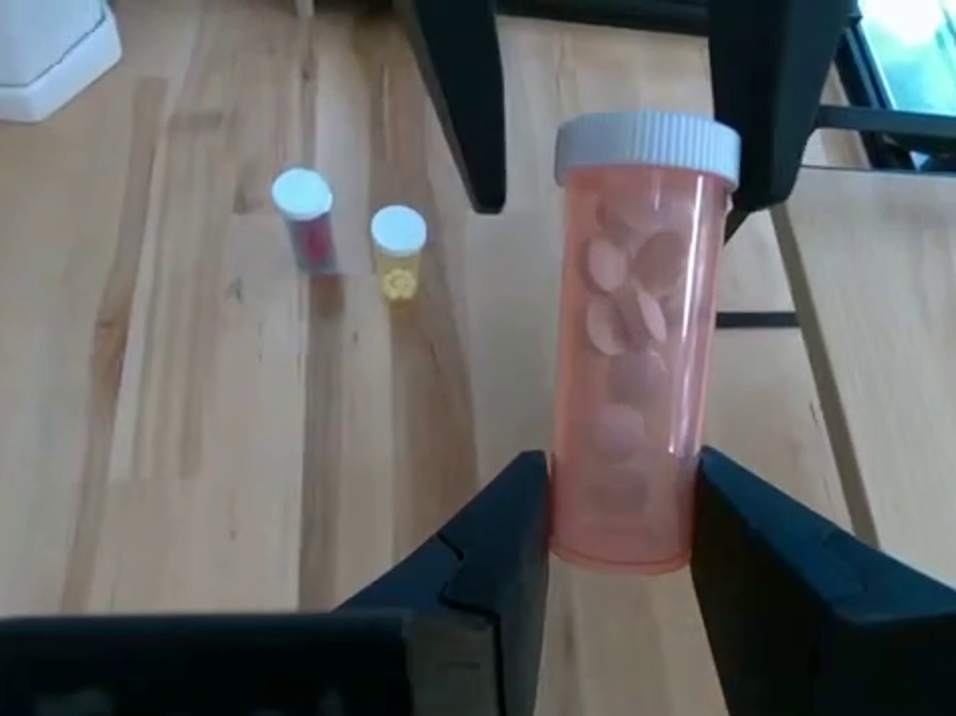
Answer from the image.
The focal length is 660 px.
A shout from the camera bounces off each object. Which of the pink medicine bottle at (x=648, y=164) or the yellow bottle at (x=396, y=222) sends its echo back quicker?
The pink medicine bottle
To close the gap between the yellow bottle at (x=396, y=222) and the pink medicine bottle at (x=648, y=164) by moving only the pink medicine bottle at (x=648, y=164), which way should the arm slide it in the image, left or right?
Left
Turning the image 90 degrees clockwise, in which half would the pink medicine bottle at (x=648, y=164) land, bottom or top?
Bottom
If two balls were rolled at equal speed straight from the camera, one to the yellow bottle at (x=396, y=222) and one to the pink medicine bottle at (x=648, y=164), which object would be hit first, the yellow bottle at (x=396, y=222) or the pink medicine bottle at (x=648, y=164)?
The pink medicine bottle
